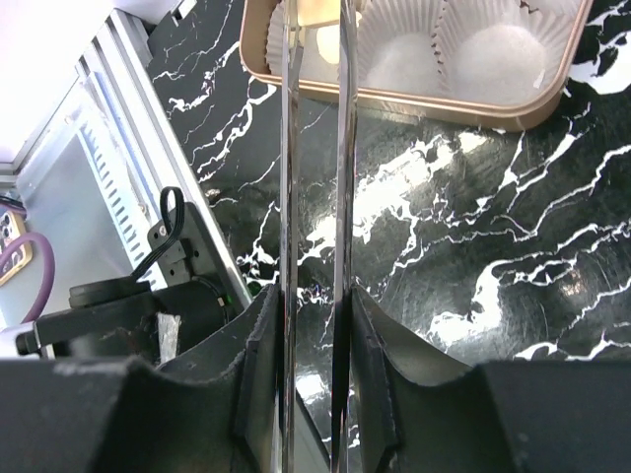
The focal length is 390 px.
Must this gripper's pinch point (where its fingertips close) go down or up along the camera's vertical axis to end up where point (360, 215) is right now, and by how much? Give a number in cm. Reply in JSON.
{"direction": "up", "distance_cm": 3.8}

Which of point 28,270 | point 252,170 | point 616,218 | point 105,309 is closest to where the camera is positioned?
point 616,218

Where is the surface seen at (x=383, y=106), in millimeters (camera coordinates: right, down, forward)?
(39, -83, 239)

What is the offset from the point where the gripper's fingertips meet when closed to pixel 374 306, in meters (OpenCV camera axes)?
(0.018, 0.000, -0.037)

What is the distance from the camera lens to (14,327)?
8.41 inches

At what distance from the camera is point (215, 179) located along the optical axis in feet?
1.12

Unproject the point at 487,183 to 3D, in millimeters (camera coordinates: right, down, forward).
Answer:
(103, -35, 235)

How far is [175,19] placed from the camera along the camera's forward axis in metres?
0.37

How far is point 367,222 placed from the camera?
277 millimetres

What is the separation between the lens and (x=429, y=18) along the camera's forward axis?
0.22 m

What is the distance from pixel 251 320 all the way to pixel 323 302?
20.4 centimetres

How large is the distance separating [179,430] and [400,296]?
0.776 feet

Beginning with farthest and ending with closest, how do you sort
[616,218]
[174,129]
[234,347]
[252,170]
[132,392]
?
[174,129], [252,170], [616,218], [234,347], [132,392]

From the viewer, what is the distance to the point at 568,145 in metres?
0.21

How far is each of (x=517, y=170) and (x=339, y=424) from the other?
7.20 inches

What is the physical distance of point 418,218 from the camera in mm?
259

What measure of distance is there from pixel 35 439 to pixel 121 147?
425 mm

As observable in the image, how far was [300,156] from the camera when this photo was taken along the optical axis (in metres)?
0.30

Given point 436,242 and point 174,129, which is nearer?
point 436,242

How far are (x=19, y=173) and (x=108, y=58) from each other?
0.776ft

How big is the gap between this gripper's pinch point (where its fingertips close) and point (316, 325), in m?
0.17

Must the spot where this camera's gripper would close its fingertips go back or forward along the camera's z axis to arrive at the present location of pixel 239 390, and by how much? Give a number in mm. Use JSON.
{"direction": "back", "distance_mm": 85}

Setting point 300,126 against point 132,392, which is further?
point 300,126

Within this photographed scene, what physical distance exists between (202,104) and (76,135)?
197 millimetres

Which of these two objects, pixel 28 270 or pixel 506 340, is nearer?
pixel 506 340

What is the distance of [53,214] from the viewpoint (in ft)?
1.57

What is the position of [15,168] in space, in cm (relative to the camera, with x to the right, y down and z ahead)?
(-40.8, -9.8, 51.2)
